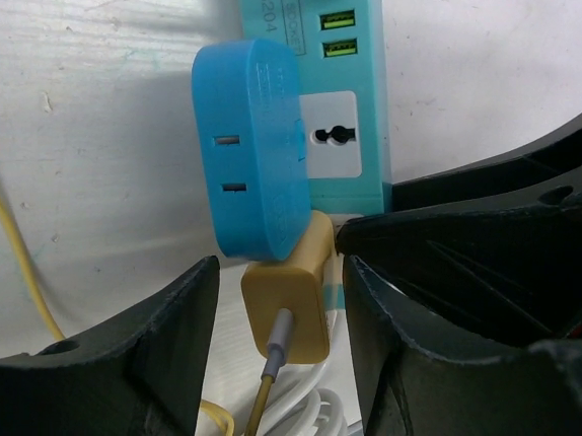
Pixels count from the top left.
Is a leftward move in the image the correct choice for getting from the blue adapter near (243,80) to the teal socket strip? no
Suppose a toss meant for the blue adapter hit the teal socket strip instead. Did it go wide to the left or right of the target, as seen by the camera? right
